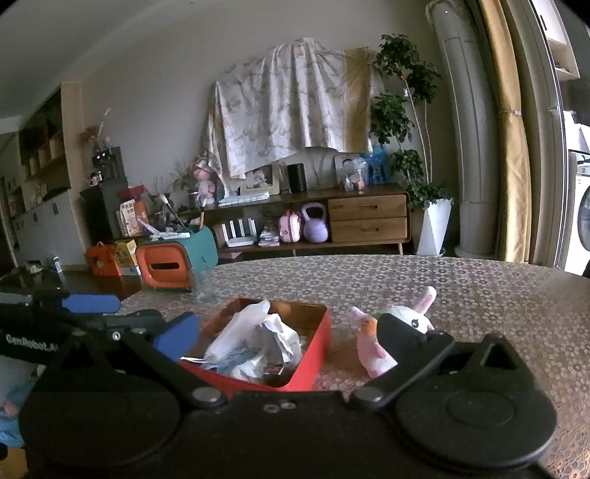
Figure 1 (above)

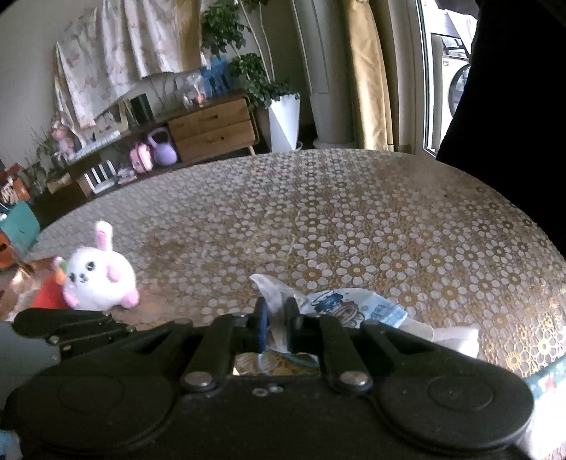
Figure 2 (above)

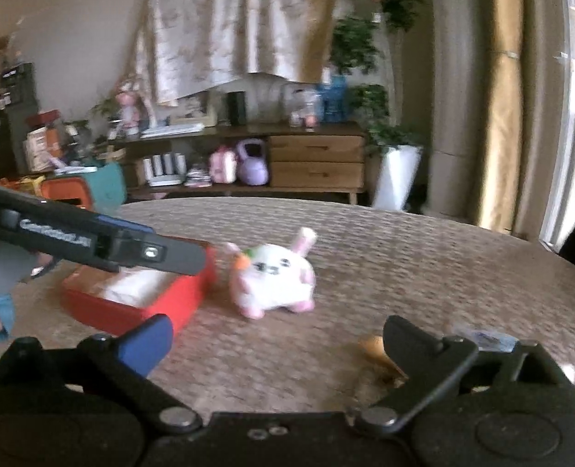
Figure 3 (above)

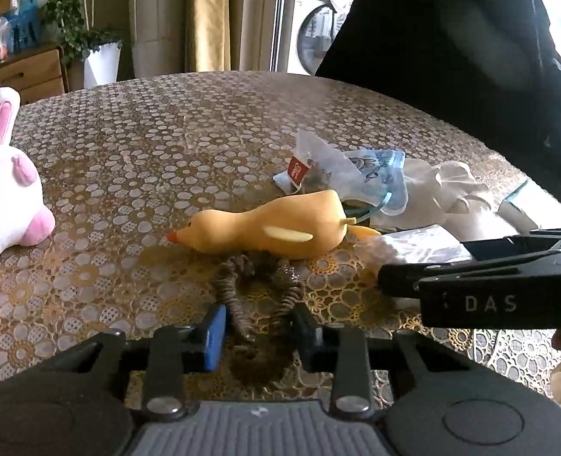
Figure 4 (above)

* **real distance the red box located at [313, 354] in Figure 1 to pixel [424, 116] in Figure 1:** 1.8 metres
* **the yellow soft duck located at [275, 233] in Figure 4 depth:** 0.2 metres
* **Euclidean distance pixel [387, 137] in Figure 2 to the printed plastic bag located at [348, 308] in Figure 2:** 1.4 metres
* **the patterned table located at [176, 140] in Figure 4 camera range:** 0.3 metres
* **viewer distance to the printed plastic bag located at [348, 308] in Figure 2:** 0.2 metres
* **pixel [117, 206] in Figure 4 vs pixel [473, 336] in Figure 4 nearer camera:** Pixel [473, 336] in Figure 4
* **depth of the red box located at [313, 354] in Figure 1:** 0.4 metres
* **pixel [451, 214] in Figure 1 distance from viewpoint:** 1.7 metres
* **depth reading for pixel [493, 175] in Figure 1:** 1.3 metres
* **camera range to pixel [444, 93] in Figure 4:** 0.6 metres
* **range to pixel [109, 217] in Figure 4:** 0.2 metres
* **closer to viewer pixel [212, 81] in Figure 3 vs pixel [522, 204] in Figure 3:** Pixel [522, 204] in Figure 3
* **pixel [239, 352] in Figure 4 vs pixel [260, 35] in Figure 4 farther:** Pixel [260, 35] in Figure 4
